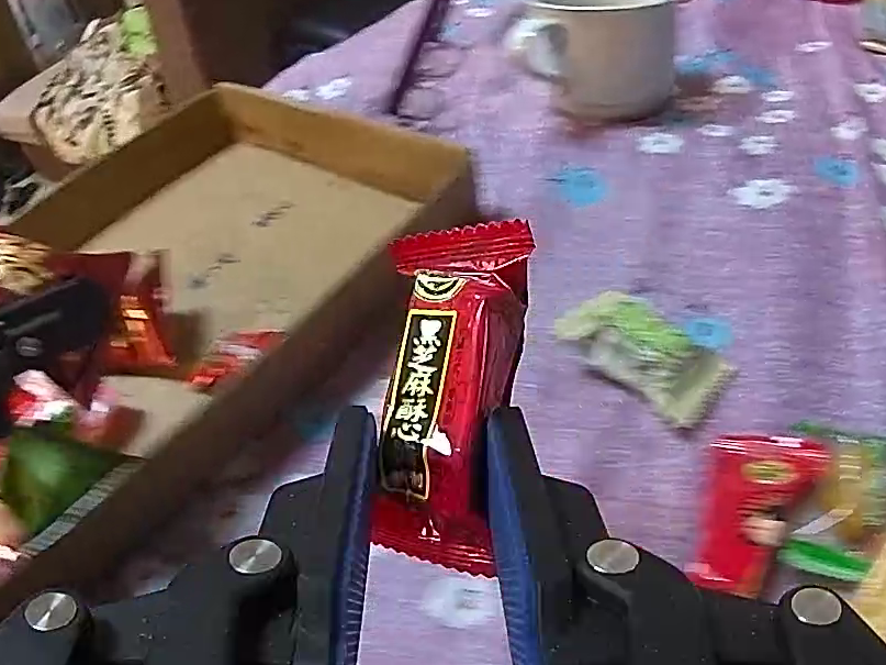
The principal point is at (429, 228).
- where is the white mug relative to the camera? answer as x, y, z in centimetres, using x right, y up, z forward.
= (9.0, 10.5, 32.3)
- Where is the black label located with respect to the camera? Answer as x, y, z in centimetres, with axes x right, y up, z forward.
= (-0.1, -2.7, 12.4)
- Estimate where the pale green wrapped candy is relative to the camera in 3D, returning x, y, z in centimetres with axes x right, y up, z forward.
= (7.3, -3.4, 20.7)
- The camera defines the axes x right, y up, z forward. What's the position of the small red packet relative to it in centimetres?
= (8.9, -7.1, 15.6)
